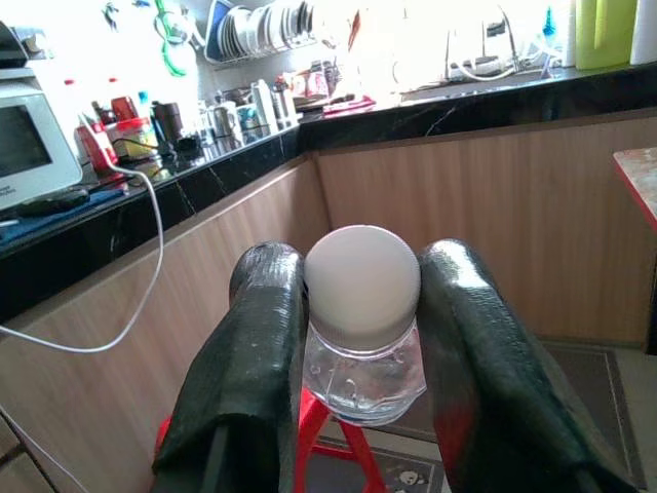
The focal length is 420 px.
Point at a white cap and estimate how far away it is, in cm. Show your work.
Pixel: (361, 269)
Edge pixels: (362, 225), (362, 349)
Span in the image = 349 - 225 = 124 px
True span: about 2.9 cm
Depth = focal length * true span / span in the image = 420 * 2.9 / 124 = 9.8 cm
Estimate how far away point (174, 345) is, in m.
0.83
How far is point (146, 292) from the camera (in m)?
0.77
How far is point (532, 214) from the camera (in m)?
1.16
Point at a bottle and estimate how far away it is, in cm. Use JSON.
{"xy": [363, 370], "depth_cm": 11.1}
